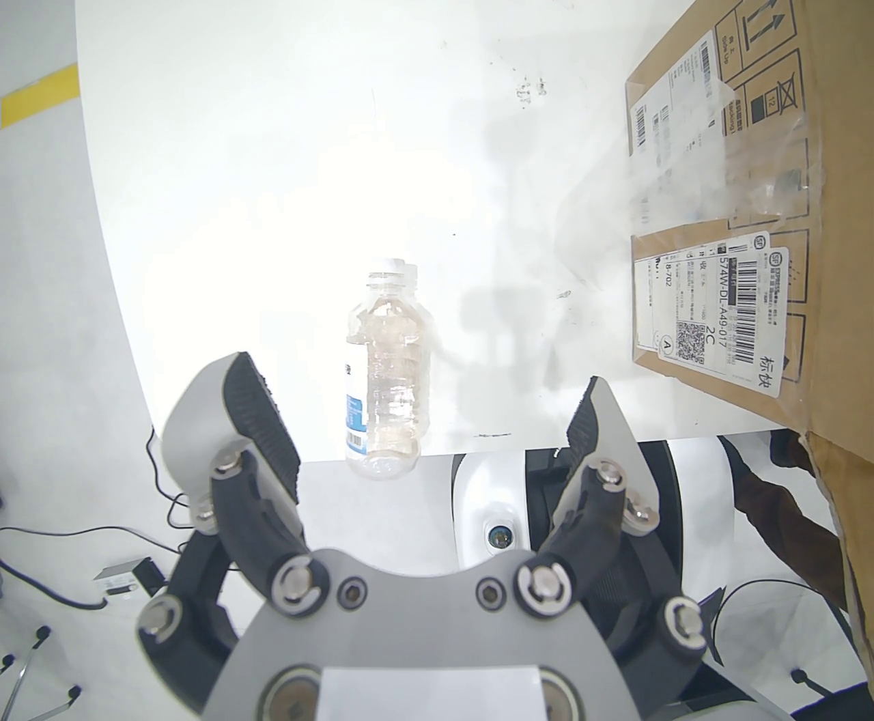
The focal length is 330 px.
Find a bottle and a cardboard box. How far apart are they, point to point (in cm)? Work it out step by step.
Bottle: pixel (386, 329), depth ~ 27.2 cm
Cardboard box: pixel (748, 164), depth ~ 15.3 cm
Offset in the image plane ~ 21.2 cm
Depth offset = 27.2 - 15.3 = 11.9 cm
Distance = sqrt(offset in the image plane**2 + depth offset**2) = sqrt(21.2**2 + 11.9**2) = 24.3 cm
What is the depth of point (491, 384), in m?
0.31
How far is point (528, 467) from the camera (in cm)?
63.6
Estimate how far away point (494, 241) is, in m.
0.28
